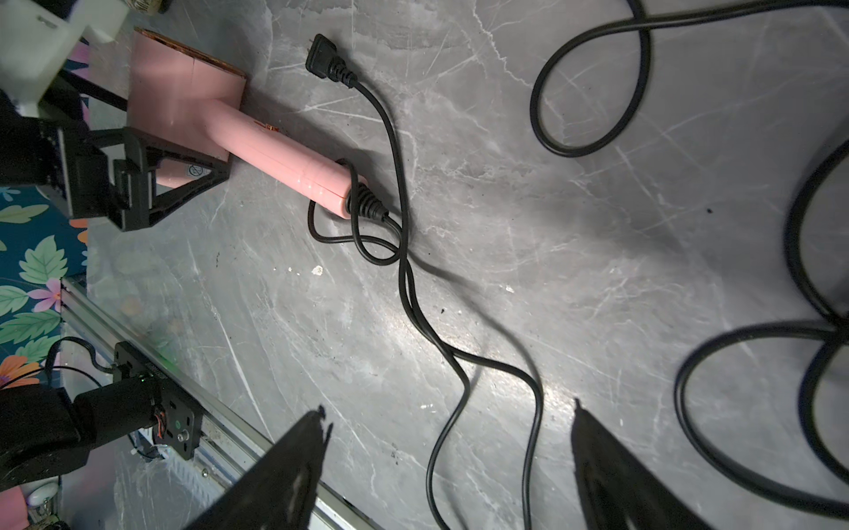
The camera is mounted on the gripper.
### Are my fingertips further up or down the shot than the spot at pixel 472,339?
down

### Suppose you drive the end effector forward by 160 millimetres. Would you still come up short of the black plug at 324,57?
yes

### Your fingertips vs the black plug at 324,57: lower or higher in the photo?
lower

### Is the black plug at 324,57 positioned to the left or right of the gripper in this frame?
left

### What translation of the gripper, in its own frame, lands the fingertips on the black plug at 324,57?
95 millimetres to the left, 116 millimetres up and 220 millimetres forward

